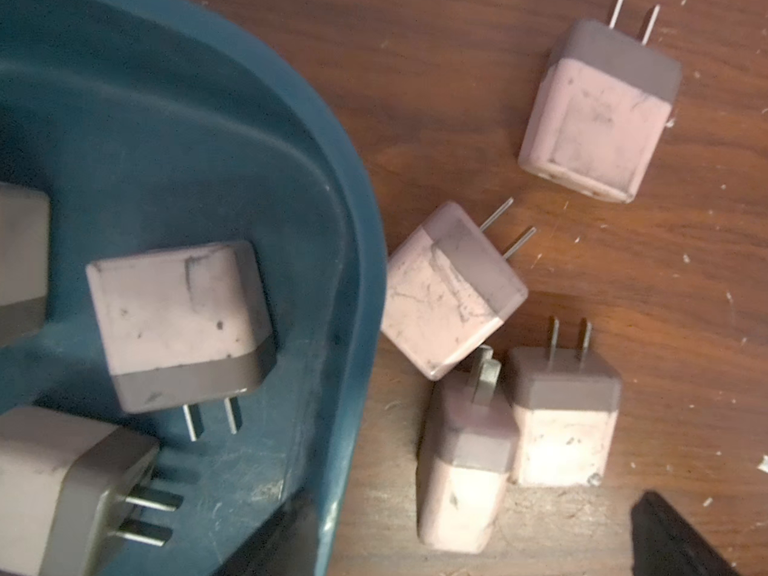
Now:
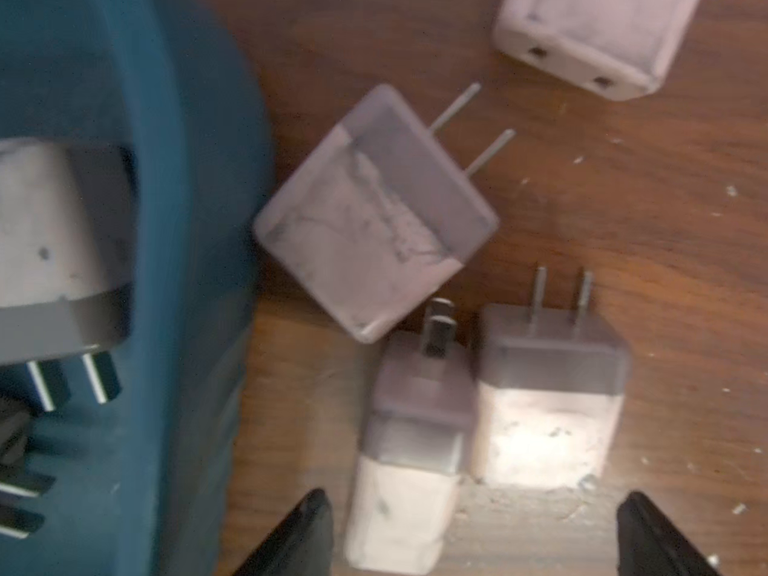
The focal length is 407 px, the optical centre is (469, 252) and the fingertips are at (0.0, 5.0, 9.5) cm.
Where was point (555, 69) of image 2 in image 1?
[562, 183]
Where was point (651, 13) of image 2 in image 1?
[627, 157]
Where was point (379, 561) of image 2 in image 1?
[448, 543]
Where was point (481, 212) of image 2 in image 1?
[517, 285]
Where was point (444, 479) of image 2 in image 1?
[498, 476]
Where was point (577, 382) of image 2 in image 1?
[585, 403]
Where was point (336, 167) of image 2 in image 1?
[421, 259]
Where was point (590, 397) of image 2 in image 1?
[595, 413]
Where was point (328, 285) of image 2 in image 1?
[411, 340]
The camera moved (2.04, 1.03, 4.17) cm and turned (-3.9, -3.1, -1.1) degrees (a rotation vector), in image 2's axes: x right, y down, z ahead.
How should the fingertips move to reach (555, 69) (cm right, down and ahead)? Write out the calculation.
In image 1: (562, 183)
Lens distortion: small
Corrected for the turn = (562, 183) rotated by (3.9, 3.1, 1.1) degrees = (589, 155)
Shift in y = 155 - 69 = 86 px
Pixels from centre = 155 - 252 = -97 px
Depth = (focal length × move down - pixels from centre × move ahead) / shift = (407 × 1.03 - (-97) × 4.17) / 86 = (419.21 - (-404.49)) / 86 = 823.7 / 86 = 9.6 cm
Right of the camera ≈ 2.0 cm
Down from the camera ≈ -4.0 cm
Offset = (right, down, depth) - fingertips = (2.0, -4.0, 9.6) - (0.0, 5.0, 9.5) = (2.0, -9.0, 0.1) cm
Between the fingers? no
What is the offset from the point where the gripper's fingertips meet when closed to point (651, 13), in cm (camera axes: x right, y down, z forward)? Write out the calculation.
In image 1: (627, 157)
Lens distortion: small
Corrected for the turn = (627, 157) rotated by (3.9, 3.1, 1.1) degrees = (658, 128)
Shift in y = 128 - 13 = 115 px
Pixels from centre = 128 - 252 = -124 px
Depth = (focal length × move down - pixels from centre × move ahead) / shift = (407 × 1.03 - (-124) × 4.17) / 115 = (419.21 - (-517.08)) / 115 = 936.29 / 115 = 8.1 cm
Right of the camera ≈ 3.6 cm
Down from the camera ≈ -4.5 cm
Offset = (right, down, depth) - fingertips = (3.6, -4.5, 8.1) - (0.0, 5.0, 9.5) = (3.6, -9.5, -1.4) cm
Between the fingers? no
